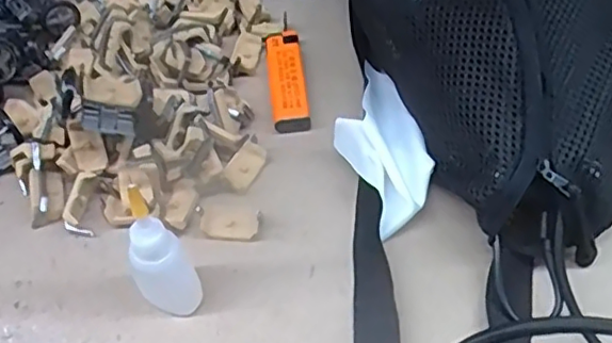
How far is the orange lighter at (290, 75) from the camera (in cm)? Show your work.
Edges: (283, 30), (297, 131)
Physical span: about 6.7 cm
Span in the image = sqrt((297 - 283)^2 + (131 - 30)^2) = 102 px
Focal length: about 640 px
Depth = focal length * physical span / span in the image = 640 * 6.7 / 102 = 42.0 cm
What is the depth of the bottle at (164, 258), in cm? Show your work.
Edges: (127, 187), (196, 310)
Physical span: about 6.7 cm
Span in the image = sqrt((196 - 127)^2 + (310 - 187)^2) = 141 px
Depth = focal length * physical span / span in the image = 640 * 6.7 / 141 = 30.4 cm
